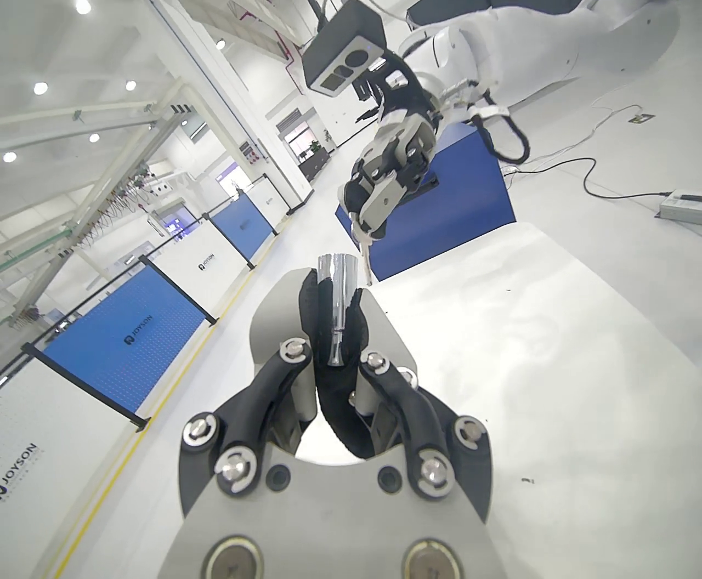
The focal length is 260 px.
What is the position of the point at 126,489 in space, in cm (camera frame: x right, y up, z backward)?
(-153.5, -143.5, -178.5)

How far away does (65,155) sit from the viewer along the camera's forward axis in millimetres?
4579

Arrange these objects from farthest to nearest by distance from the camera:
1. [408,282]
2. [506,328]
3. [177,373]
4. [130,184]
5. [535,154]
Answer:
1. [130,184]
2. [177,373]
3. [535,154]
4. [408,282]
5. [506,328]

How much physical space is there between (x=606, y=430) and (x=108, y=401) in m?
3.234

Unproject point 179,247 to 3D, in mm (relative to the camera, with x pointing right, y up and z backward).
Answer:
(-2124, 643, -3500)

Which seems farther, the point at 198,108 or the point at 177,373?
the point at 198,108

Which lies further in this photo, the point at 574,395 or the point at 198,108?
the point at 198,108

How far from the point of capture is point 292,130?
266.66 inches

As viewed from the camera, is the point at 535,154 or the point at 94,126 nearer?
the point at 535,154

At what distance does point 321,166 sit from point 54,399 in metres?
7.542

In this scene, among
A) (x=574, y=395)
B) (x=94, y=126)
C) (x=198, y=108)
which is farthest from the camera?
(x=198, y=108)

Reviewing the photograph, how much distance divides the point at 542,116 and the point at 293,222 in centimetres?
436.1

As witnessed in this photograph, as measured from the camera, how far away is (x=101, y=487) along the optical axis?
2.018m

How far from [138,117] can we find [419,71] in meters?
6.556

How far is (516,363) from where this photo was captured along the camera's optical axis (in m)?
0.364

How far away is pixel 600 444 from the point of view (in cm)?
24.7

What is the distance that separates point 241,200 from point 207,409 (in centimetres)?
414.5

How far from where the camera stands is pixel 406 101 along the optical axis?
25.3 cm

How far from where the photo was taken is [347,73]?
0.673 ft

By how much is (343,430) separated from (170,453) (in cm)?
232.2

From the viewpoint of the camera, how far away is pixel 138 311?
2769 millimetres

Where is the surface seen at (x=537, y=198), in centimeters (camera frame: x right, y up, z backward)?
(127.1, 60.5, -159.9)

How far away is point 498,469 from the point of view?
0.285 meters
